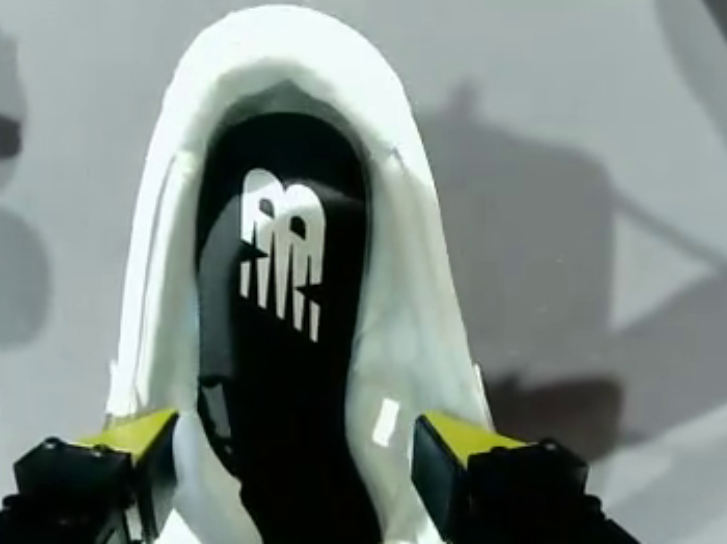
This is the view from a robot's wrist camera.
What's the as-the-crow-flies distance from the spot at pixel [580, 210] to the spot at pixel [518, 212]? In cm, please.

3.8 cm

What's the as-the-crow-flies distance from the spot at pixel [669, 405] to the spot at pixel [601, 354]? In cm, please.

8.8 cm

What's the as-the-crow-flies distance from the spot at pixel [98, 165] to the spot at pixel [304, 310]? In cm, please.

12.0 cm

Range to the spot at pixel [98, 165]? In cm, please.

17.3 cm

Camera distance of the spot at pixel [503, 194]? In cm, please.

20.0 cm

distance from camera to the spot at pixel [304, 310]? In cm, please.

15.7 cm

